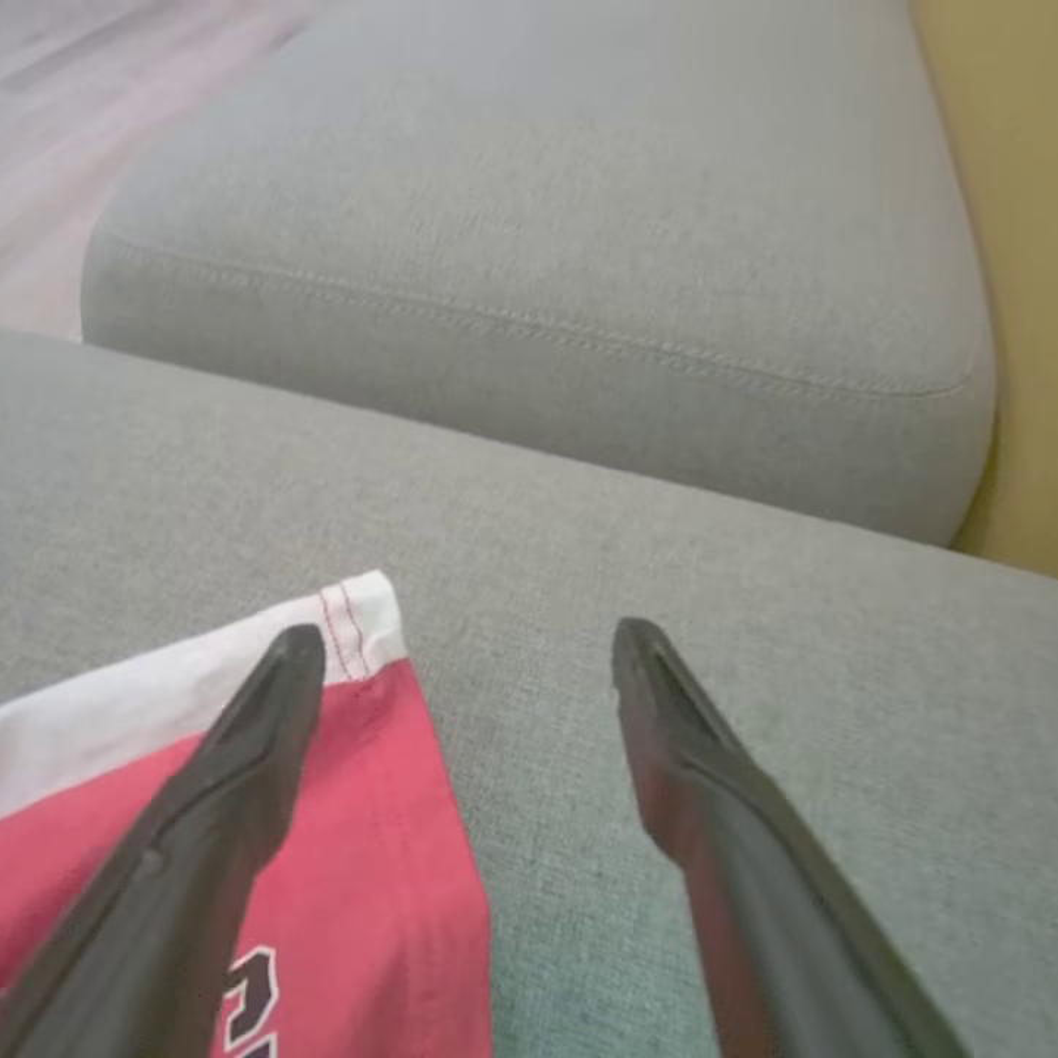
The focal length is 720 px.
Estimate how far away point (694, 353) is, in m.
0.36
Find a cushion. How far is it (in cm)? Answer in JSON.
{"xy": [565, 225], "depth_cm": 39.5}
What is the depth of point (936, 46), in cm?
66.8
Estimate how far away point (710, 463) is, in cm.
38.1
